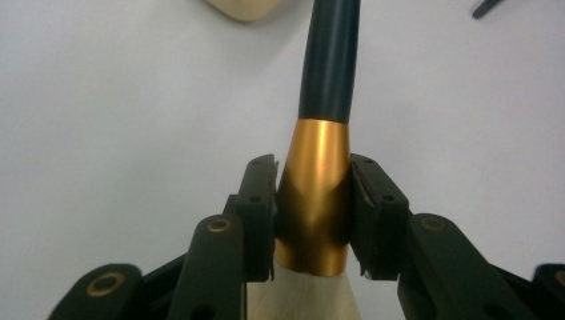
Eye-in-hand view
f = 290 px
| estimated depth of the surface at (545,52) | 10.6 in. |
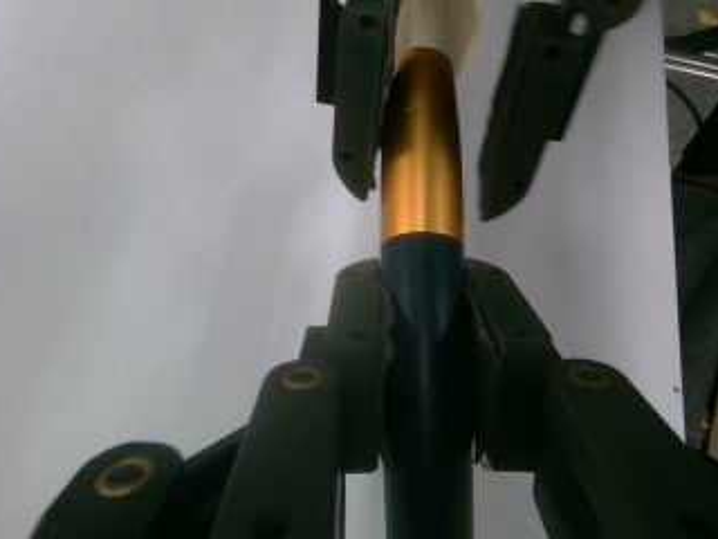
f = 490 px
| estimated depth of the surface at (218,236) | 6.8 in. |
